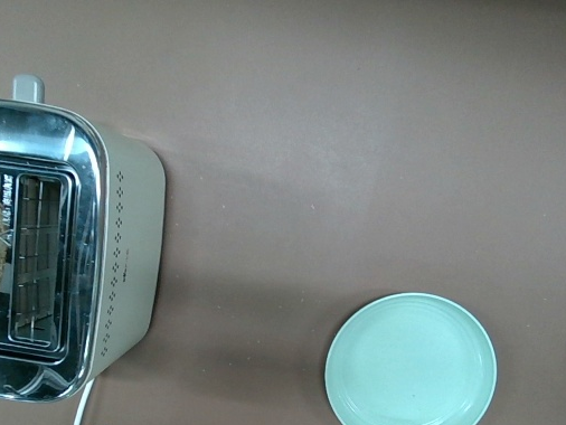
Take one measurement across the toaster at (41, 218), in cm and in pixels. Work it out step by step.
Real span: about 24.7 cm
Opposite edges: (34, 401), (46, 104)
Span in pixels = sqrt((46 - 34)^2 + (401 - 104)^2) = 297 px
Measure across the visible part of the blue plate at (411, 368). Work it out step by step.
Real span: about 19.8 cm
Opposite edges: (330, 350), (492, 393)
Span in pixels = sqrt((492 - 330)^2 + (393 - 350)^2) = 168 px
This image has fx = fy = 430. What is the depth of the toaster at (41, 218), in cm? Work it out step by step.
Depth = focal length * real span / span in pixels = 430 * 24.7 / 297 = 35.8 cm
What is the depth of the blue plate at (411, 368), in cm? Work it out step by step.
Depth = focal length * real span / span in pixels = 430 * 19.8 / 168 = 50.7 cm
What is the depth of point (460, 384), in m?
0.522
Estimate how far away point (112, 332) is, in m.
0.406
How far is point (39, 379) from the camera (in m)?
0.366
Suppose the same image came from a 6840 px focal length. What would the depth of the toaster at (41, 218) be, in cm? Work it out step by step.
Depth = focal length * real span / span in pixels = 6840 * 24.7 / 297 = 568.8 cm
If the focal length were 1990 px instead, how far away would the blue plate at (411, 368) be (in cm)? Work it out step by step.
Depth = focal length * real span / span in pixels = 1990 * 19.8 / 168 = 234.5 cm
